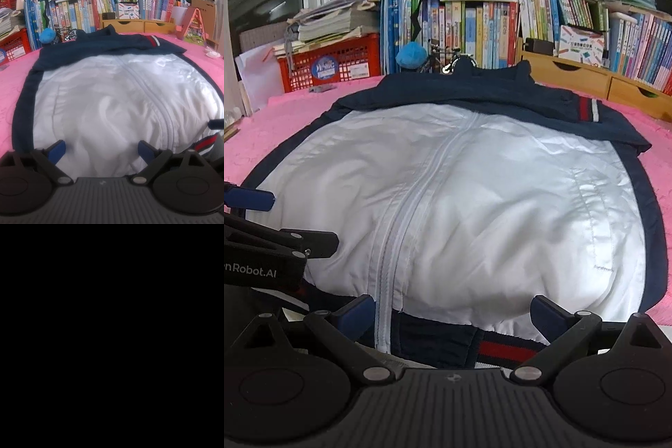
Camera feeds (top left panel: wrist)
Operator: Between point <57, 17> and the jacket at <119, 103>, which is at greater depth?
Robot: point <57, 17>
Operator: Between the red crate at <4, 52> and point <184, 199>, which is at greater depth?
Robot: the red crate at <4, 52>
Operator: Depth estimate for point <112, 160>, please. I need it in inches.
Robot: about 5.5 inches
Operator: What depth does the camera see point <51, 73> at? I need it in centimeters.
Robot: about 26.9 centimeters
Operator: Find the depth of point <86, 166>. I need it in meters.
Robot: about 0.134 meters
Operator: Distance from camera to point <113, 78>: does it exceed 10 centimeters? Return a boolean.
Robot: true
